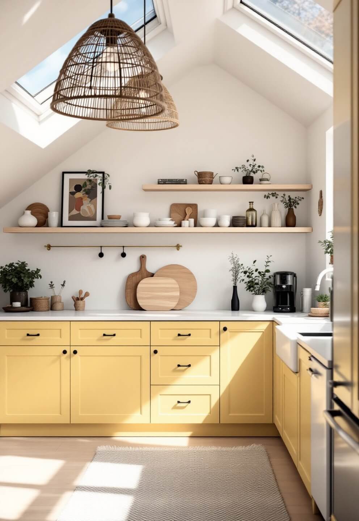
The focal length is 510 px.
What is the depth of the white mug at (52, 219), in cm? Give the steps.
Edge pixels: (52, 211), (52, 227)
Actual size ≈ 13.4 cm
Apparent size = 227 − 211 = 16 px
Distance = focal length × actual size ÷ apparent size = 510 × 13.4 ÷ 16 = 427.1 cm
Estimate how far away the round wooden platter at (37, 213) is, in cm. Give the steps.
Edge pixels: (31, 203), (45, 225)
Actual size ≈ 22.7 cm
Apparent size = √((45 − 31)² + (225 − 203)²) = 26 px
Distance = focal length × actual size ÷ apparent size = 510 × 22.7 ÷ 26 = 445.3 cm
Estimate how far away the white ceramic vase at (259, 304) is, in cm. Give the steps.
Edge pixels: (259, 294), (259, 312)
Actual size ≈ 14.3 cm
Apparent size = 312 − 294 = 18 px
Distance = focal length × actual size ÷ apparent size = 510 × 14.3 ÷ 18 = 405.2 cm
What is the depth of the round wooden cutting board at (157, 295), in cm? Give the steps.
Edge pixels: (136, 293), (179, 293)
Actual size ≈ 36.7 cm
Apparent size = 179 − 136 = 43 px
Distance = focal length × actual size ÷ apparent size = 510 × 36.7 ÷ 43 = 435.3 cm
